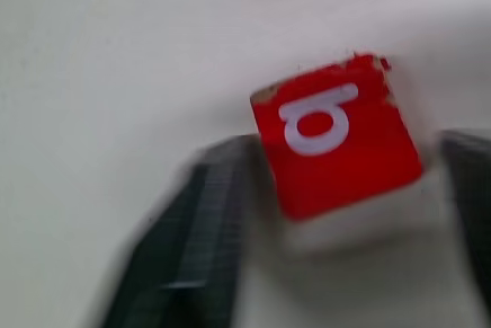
the red block width, estimated	3.2 centimeters.
